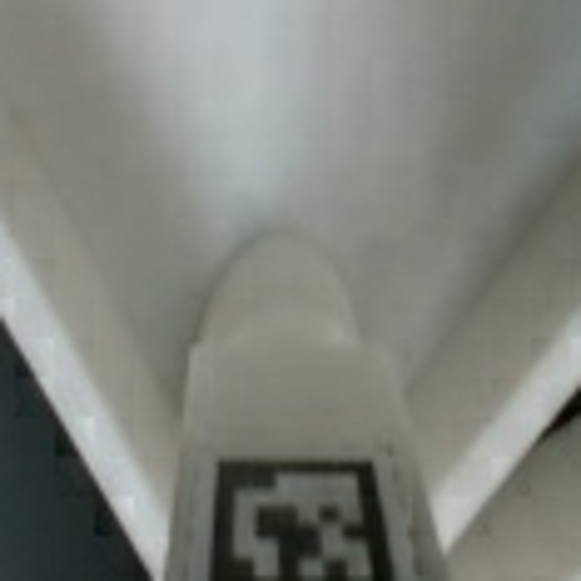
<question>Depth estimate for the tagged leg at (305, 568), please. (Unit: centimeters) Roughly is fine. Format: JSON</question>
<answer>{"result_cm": 8}</answer>
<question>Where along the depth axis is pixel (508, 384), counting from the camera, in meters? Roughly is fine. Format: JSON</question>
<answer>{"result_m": 0.14}</answer>
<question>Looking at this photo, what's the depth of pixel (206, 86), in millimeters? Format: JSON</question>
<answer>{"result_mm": 147}</answer>
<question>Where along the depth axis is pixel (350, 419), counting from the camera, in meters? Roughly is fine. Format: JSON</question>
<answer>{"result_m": 0.10}</answer>
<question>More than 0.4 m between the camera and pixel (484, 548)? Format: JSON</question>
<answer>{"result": false}</answer>
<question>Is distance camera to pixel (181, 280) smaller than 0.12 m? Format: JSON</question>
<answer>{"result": false}</answer>
